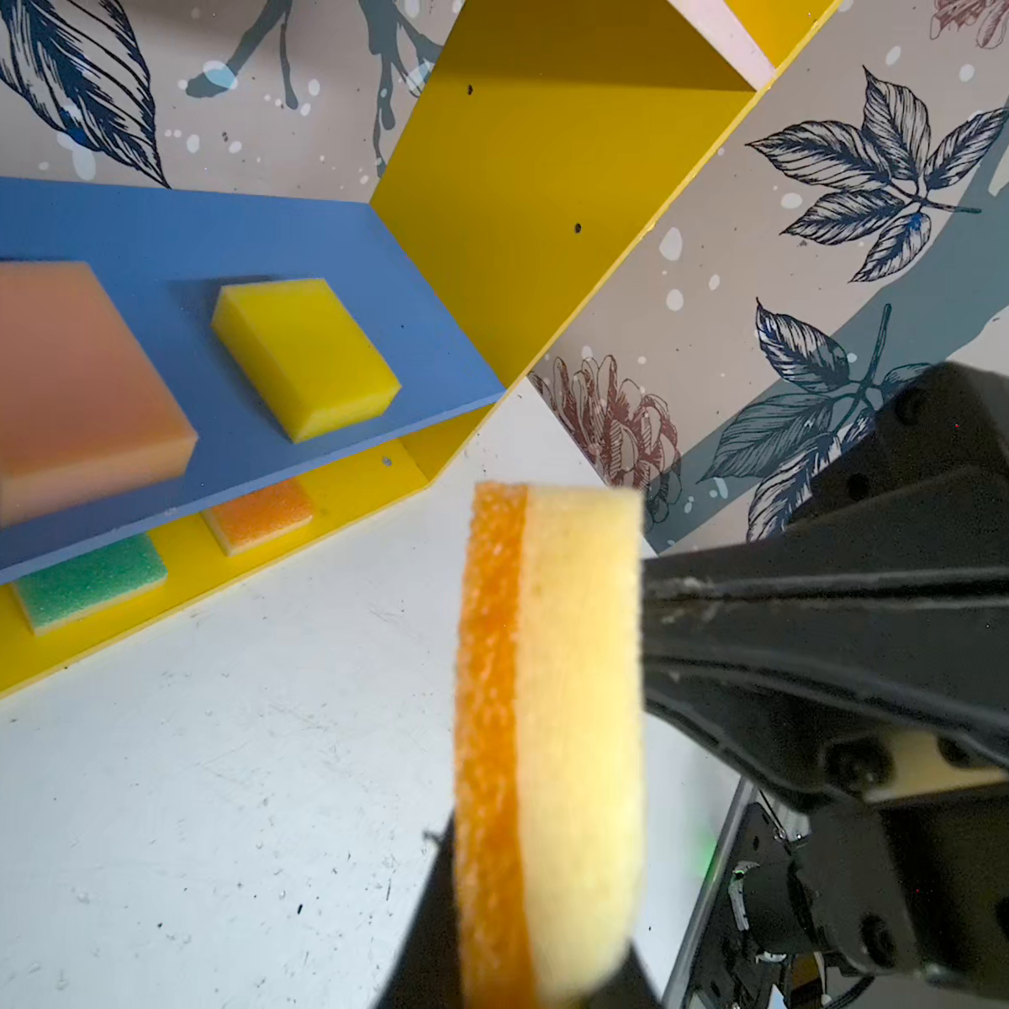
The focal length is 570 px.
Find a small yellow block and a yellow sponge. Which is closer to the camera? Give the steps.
Small yellow block: at (321, 376), depth ≈ 31.8 cm
Yellow sponge: at (567, 954), depth ≈ 5.7 cm
Depths: 5.7 < 31.8
Answer: yellow sponge
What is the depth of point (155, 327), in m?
0.306
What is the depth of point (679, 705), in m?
0.107
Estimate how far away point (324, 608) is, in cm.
43.9
